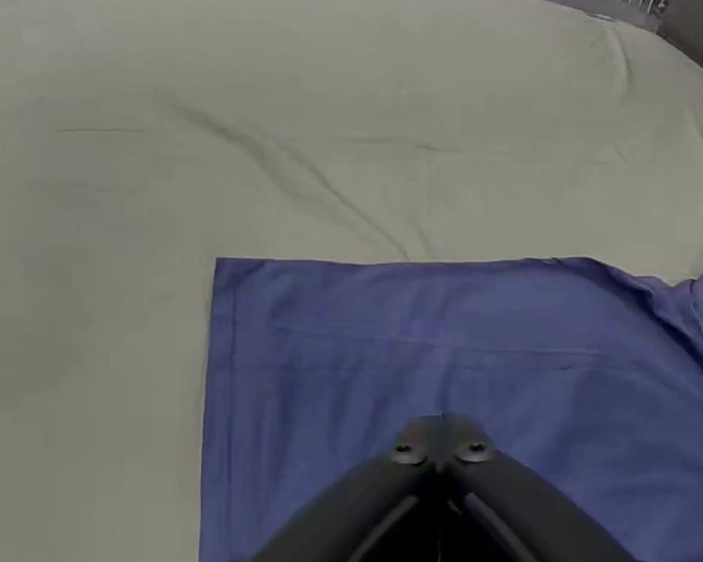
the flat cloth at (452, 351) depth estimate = 31.3 centimeters.
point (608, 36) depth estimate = 91.3 centimeters.
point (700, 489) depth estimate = 23.5 centimeters.
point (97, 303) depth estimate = 32.0 centimeters.
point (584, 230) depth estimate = 41.4 centimeters.
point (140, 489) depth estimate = 24.3 centimeters.
